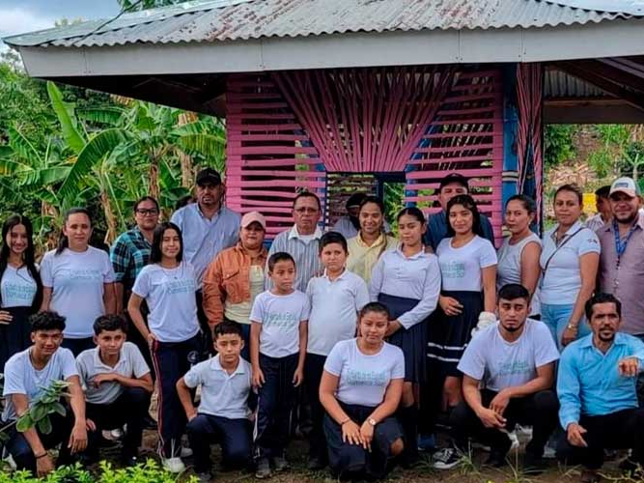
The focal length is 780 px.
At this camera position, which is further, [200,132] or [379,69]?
[200,132]

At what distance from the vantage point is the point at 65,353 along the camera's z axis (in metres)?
4.84

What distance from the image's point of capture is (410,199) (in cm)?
605

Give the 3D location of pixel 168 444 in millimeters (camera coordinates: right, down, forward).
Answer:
(-1000, 1324, 5092)

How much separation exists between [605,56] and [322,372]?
98.5 inches

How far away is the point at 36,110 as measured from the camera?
1554cm

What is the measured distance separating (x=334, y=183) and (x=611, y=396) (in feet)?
17.6

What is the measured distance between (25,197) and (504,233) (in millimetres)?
10516

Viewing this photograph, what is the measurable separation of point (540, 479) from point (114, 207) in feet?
28.8

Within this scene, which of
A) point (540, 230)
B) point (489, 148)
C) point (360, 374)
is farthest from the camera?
point (540, 230)

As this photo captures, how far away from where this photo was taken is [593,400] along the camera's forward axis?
457 centimetres

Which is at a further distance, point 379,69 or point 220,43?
point 379,69

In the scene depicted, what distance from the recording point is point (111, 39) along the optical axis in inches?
208

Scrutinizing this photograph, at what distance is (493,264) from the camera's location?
486 cm

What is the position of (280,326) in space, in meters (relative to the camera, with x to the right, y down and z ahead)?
(-0.26, 0.54, 4.92)

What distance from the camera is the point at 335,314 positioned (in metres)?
4.93

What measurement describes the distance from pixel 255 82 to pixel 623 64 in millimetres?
3206

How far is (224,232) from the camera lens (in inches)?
226

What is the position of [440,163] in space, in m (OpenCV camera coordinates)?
(0.91, -0.60, 6.00)

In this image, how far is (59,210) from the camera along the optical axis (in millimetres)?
13227

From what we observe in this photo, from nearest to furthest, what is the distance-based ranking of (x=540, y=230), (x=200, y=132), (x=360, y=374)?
(x=360, y=374) → (x=540, y=230) → (x=200, y=132)

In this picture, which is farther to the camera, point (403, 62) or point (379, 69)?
point (379, 69)

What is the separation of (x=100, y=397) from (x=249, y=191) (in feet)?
6.83
